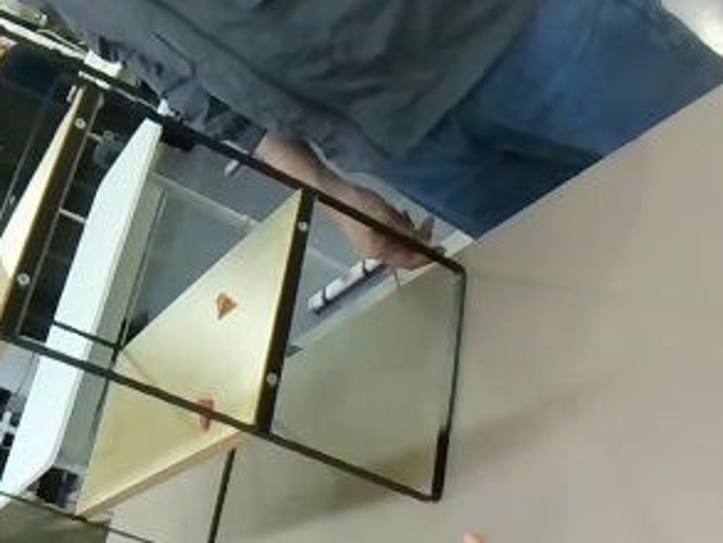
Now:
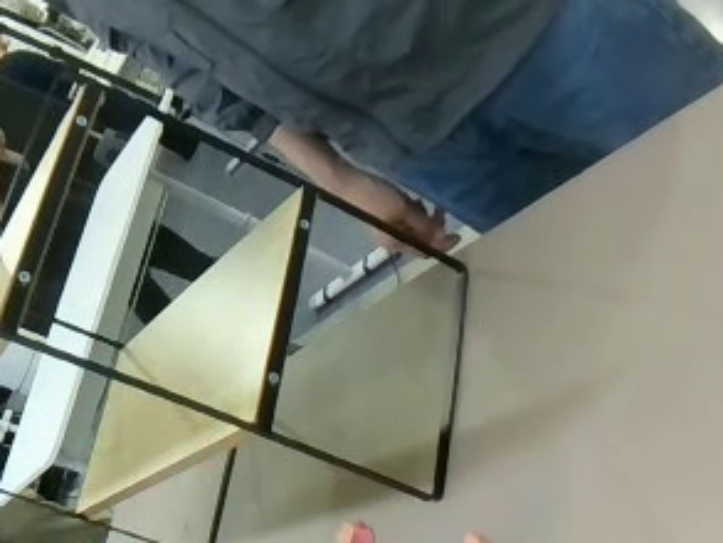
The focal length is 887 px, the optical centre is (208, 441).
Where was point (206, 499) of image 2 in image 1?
[205, 501]
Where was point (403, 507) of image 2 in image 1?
[401, 508]
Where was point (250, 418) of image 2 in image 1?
[249, 419]
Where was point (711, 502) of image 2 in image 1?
[708, 503]
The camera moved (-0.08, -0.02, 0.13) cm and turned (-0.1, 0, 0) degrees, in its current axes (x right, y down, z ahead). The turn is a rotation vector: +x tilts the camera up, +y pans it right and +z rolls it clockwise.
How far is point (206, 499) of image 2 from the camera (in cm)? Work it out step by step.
Same point in image 1: (205, 501)
Lens distortion: small
Without the rotation = (205, 501) rotated by (0.1, 0, 0) degrees = (205, 499)
Parallax in x = 205 - 206 = -1 px, too small to triangulate
Estimated depth ≈ 105.2 cm
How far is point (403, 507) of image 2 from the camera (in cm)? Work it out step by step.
Same point in image 1: (401, 508)
Lens distortion: small
Without the rotation = (401, 508) rotated by (0.1, 0, 0) degrees = (401, 506)
Parallax in x = 401 - 403 = -2 px, too small to triangulate
Estimated depth ≈ 68.1 cm
